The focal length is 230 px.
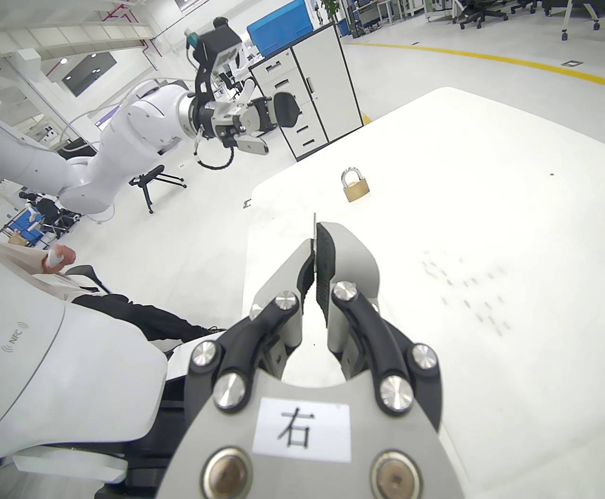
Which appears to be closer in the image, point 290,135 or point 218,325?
point 218,325

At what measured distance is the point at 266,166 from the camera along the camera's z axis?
8.499 ft

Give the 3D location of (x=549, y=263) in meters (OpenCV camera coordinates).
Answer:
(0.246, 0.024, 0.218)

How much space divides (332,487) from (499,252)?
298mm

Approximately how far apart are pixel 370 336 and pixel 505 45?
136.89 inches

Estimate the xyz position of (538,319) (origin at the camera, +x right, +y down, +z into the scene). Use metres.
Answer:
(0.210, 0.073, 0.195)

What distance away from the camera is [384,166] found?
454 millimetres

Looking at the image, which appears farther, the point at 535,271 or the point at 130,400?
the point at 130,400

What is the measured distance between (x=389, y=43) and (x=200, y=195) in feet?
13.538

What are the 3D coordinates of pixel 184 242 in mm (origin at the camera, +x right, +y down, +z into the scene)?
(-1284, 24, 2304)

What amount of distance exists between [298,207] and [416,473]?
0.482 metres

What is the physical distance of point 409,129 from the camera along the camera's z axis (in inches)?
19.74

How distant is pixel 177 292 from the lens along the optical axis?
70.26 inches

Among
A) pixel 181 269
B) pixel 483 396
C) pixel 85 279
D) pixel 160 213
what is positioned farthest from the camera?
pixel 160 213

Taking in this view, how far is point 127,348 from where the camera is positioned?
14.32 inches

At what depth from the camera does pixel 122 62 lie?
14.264 ft

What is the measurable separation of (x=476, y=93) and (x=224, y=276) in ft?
7.974

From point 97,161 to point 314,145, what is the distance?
6.827 ft

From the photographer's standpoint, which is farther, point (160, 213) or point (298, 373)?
point (160, 213)

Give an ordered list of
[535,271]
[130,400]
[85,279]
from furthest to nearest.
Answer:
[85,279]
[130,400]
[535,271]

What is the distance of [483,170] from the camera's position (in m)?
0.335

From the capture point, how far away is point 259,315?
81mm

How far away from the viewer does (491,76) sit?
5.916ft
